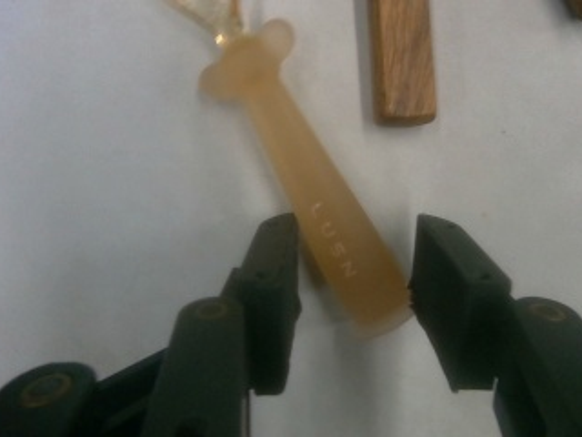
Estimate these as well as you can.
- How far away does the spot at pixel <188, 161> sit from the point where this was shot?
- 0.107 meters.
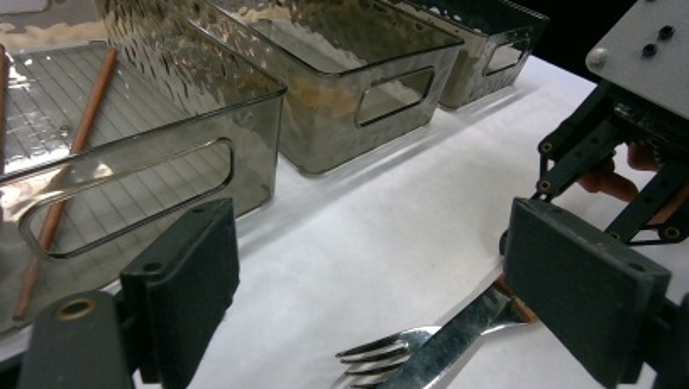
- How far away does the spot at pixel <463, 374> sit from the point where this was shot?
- 0.171 meters.
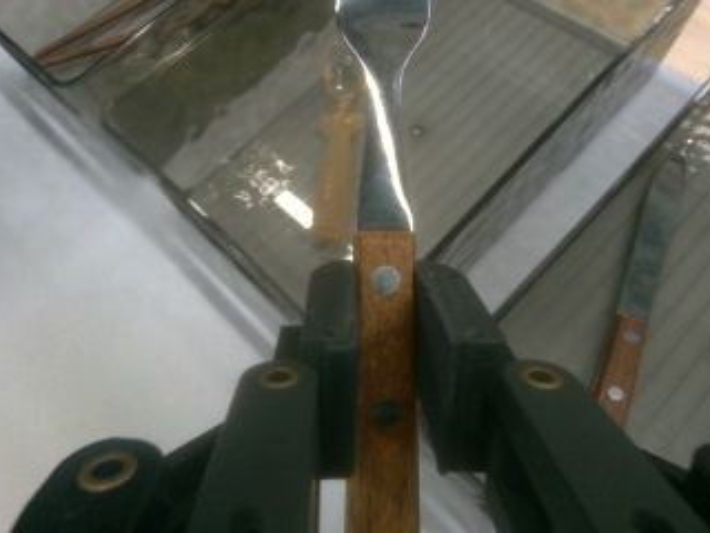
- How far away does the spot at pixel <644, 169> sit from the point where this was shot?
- 0.259 meters.
